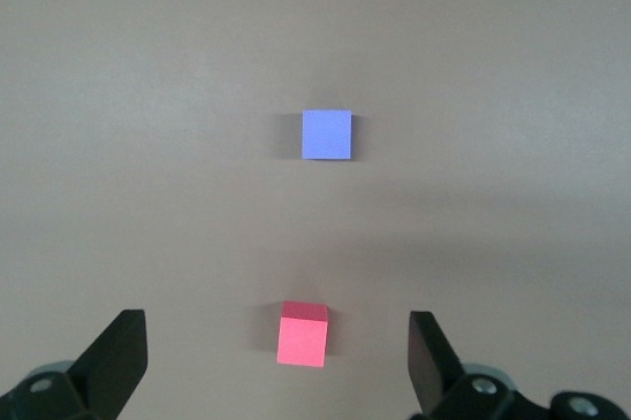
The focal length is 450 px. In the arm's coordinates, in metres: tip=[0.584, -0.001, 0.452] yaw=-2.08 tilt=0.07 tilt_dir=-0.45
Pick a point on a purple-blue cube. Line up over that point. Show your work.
Purple-blue cube: at (325, 136)
Where the gripper would land: (300, 206)
Offset right in the image ≈ 0.034 m
Offset up in the image ≈ 0.092 m
Image right, in the arm's axes = (cos(yaw), sin(yaw)) = (cos(-2.08), sin(-2.08)) = (-0.487, -0.873)
Image up, in the arm's axes = (-sin(yaw), cos(yaw)) = (0.873, -0.487)
Move = offset right × image right + offset up × image up = 0.034 × (-0.487, -0.873) + 0.092 × (0.873, -0.487) = (0.064, -0.074) m
Target = tip + move = (0.584, -0.001) + (0.064, -0.074) = (0.648, -0.075) m
Distance to move = √(0.064² + (-0.074)²) = 0.098 m
Lined up before moving (within 0.02 m)? 0.098 ≥ 0.02, so no
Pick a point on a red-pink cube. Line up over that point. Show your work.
Red-pink cube: at (304, 336)
Where the gripper would land: (300, 206)
Offset right in the image ≈ 0.003 m
Offset up in the image ≈ -0.162 m
Image right, in the arm's axes = (cos(yaw), sin(yaw)) = (cos(-2.08), sin(-2.08)) = (-0.487, -0.873)
Image up, in the arm's axes = (-sin(yaw), cos(yaw)) = (0.873, -0.487)
Move = offset right × image right + offset up × image up = 0.003 × (-0.487, -0.873) + (-0.162) × (0.873, -0.487) = (-0.143, 0.076) m
Target = tip + move = (0.584, -0.001) + (-0.143, 0.076) = (0.441, 0.075) m
Distance to move = √((-0.143)² + 0.076²) = 0.162 m
Lined up before moving (within 0.02 m)? 0.162 ≥ 0.02, so no
